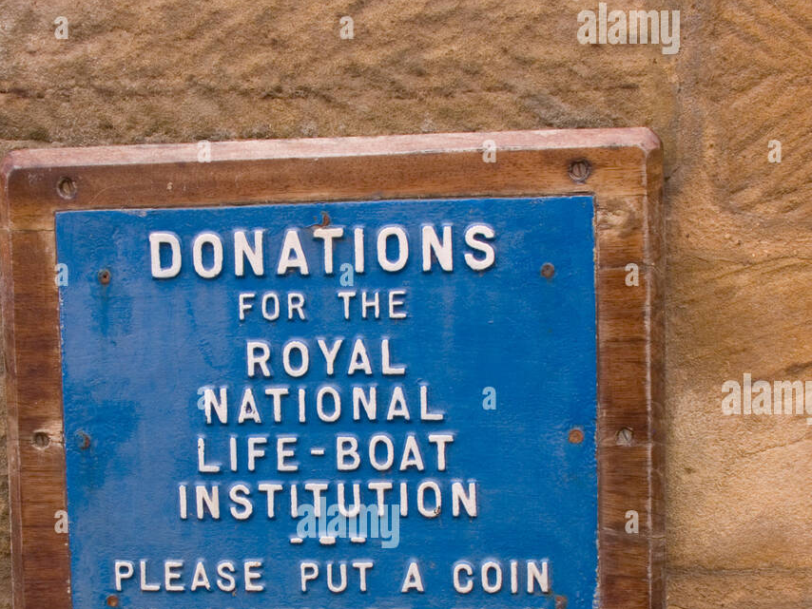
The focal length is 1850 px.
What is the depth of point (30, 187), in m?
1.12
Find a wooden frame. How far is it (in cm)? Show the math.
Location: (321, 181)
Opposite edges: (9, 420), (660, 414)
Size in pixels = sqrt((660 - 9)^2 + (420 - 414)^2) = 651 px
Real size: about 38.9 cm
Distance = focal length * real size / size in pixels = 1850 * 38.9 / 651 = 110.5 cm
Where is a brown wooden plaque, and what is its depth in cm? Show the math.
Location: (338, 409)
Opposite edges: (9, 425), (660, 430)
Size in pixels = sqrt((660 - 9)^2 + (430 - 425)^2) = 651 px
Real size: about 39.1 cm
Distance = focal length * real size / size in pixels = 1850 * 39.1 / 651 = 111.1 cm
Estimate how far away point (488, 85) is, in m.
1.11
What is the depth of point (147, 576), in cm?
113.5
